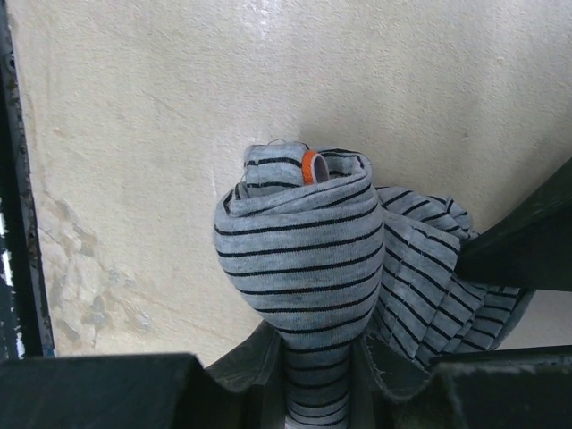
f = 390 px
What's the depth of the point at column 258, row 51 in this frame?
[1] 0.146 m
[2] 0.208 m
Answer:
1
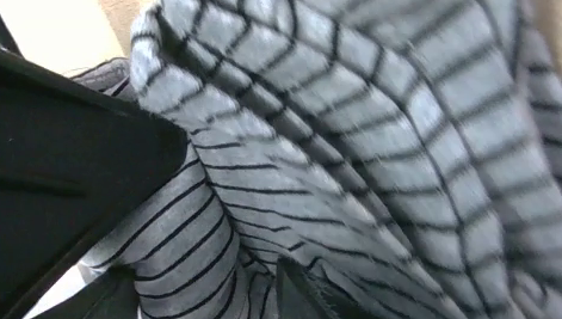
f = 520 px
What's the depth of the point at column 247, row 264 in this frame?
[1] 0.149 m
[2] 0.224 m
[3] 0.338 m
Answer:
1
